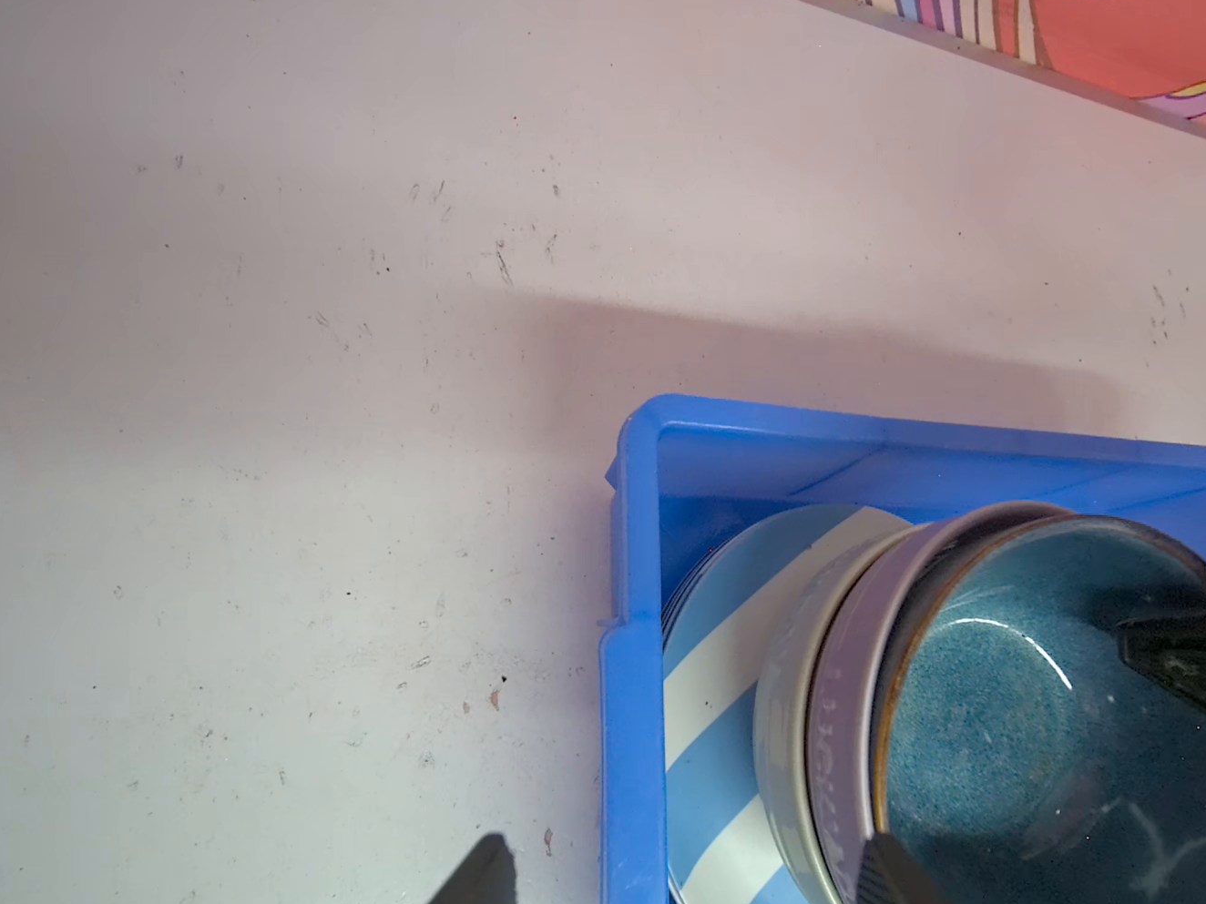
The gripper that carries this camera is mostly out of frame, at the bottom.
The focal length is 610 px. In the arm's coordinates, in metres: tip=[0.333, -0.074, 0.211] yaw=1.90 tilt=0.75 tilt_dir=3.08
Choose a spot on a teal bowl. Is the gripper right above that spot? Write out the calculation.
Teal bowl: pixel (1093, 817)
Where the gripper would land: (535, 742)
Error right in the picture ≈ 0.187 m
Error up in the picture ≈ -0.022 m
Picture right, in the arm's axes = (cos(yaw), sin(yaw)) = (cos(1.90), sin(1.90)) = (-0.323, 0.946)
Picture up, in the arm's axes = (-sin(yaw), cos(yaw)) = (-0.946, -0.323)
Move = error right · picture right + error up · picture up = 0.187 · (-0.323, 0.946) + (-0.022) · (-0.946, -0.323) = (-0.040, 0.184) m
New position = tip + move = (0.333, -0.074) + (-0.040, 0.184) = (0.293, 0.110) m
Distance to move = √((-0.040)² + 0.184²) = 0.188 m
Lined up (within 0.02 m)? 0.188 ≥ 0.02, so no
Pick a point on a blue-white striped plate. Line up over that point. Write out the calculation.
Blue-white striped plate: pixel (734, 889)
Where the gripper would land: (535, 742)
Error right in the picture ≈ 0.074 m
Error up in the picture ≈ -0.052 m
Picture right, in the arm's axes = (cos(yaw), sin(yaw)) = (cos(1.90), sin(1.90)) = (-0.323, 0.946)
Picture up, in the arm's axes = (-sin(yaw), cos(yaw)) = (-0.946, -0.323)
Move = error right · picture right + error up · picture up = 0.074 · (-0.323, 0.946) + (-0.052) · (-0.946, -0.323) = (0.025, 0.087) m
New position = tip + move = (0.333, -0.074) + (0.025, 0.087) = (0.358, 0.013) m
Distance to move = √(0.025² + 0.087²) = 0.091 m
Already lined up (within 0.02 m)? 0.091 ≥ 0.02, so no
